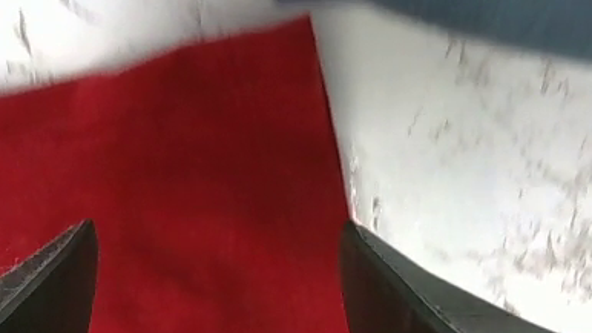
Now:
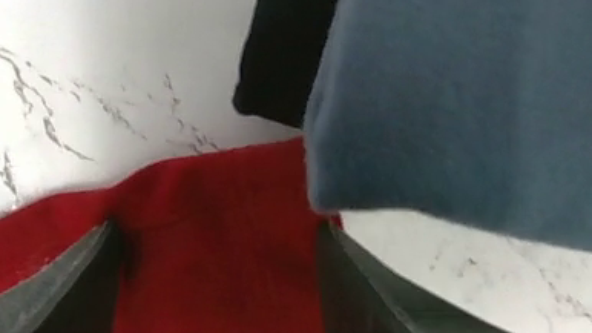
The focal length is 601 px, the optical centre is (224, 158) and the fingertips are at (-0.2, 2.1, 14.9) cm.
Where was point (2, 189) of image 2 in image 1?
[17, 47]
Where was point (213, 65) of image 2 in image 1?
out of view
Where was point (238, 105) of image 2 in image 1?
out of view
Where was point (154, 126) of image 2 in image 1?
out of view
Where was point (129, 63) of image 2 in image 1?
out of view
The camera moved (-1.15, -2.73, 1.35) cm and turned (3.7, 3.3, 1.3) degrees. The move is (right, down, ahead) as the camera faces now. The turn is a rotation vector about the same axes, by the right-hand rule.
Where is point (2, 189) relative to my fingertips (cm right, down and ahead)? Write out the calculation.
Same point in image 1: (17, 47)
Lens distortion: small
With the camera's turn undone = (17, 47) rotated by (-3.7, -3.3, -1.3) degrees = (-22, 90)
Shift in y = 90 - 189 = -99 px
Pixels from centre = 90 - 158 = -68 px
Depth = (focal length * move down - pixels from centre * move ahead) / shift = (601 * (-2.73) - (-68) * 1.35) / (-99) = (-1640.73 - (-91.8)) / (-99) = -1548.93 / (-99) = 15.6 cm
Right of the camera = (x - centre x) * depth / focal length = (2 - 224) * 15.6 / 601 = -5.8 cm
Down from the camera = (y - centre y) * depth / focal length = (189 - 158) * 15.6 / 601 = 0.8 cm
From the fingertips = (right, down, depth) - fingertips = (-5.8, 0.8, 15.6) - (-0.2, 2.1, 14.9) = (-5.6, -1.3, 0.7) cm
If I closed now, would that point be between the fingertips? no
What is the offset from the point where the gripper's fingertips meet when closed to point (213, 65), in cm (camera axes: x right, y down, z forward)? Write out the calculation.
Same point in image 1: out of view, so can't triangulate
Estimated depth: about 15.0 cm
Right of the camera = (x - centre x) * depth / focal length = (213 - 224) * 15.0 / 601 = -0.3 cm
Down from the camera = (y - centre y) * depth / focal length = (65 - 158) * 15.0 / 601 = -2.3 cm
From the fingertips = (right, down, depth) - fingertips = (-0.3, -2.3, 15.0) - (-0.2, 2.1, 14.9) = (-0.1, -4.4, 0.1) cm
If I closed now, would that point be between the fingertips? no
